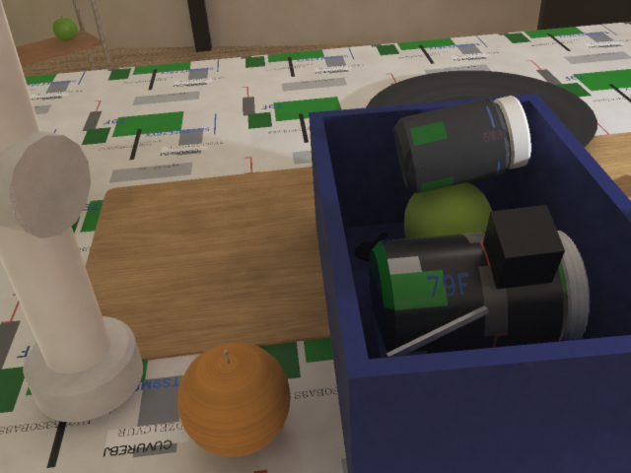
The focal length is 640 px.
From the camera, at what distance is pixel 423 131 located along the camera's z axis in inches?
18.83

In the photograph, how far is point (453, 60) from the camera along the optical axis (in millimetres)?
950

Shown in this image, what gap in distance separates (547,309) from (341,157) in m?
0.23

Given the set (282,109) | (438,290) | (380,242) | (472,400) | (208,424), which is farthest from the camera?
(282,109)

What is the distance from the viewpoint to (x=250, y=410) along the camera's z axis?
382 mm

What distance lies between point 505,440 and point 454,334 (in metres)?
0.09

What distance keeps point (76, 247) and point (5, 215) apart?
0.07 m

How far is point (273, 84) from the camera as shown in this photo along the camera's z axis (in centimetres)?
91.5

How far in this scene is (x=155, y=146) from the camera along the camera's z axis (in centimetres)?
77.9

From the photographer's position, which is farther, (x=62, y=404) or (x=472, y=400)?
(x=62, y=404)

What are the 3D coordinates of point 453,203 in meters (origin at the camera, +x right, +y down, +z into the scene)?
(0.108, -0.026, 0.502)

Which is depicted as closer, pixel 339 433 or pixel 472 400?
pixel 472 400

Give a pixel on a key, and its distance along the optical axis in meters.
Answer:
[366, 247], 0.578 meters

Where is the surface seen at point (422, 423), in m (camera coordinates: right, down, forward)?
(0.056, 0.097, 0.332)

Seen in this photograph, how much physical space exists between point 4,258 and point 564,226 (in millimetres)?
397

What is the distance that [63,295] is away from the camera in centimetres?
39.9

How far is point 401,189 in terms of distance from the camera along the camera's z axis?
0.59m

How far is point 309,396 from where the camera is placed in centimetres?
45.5
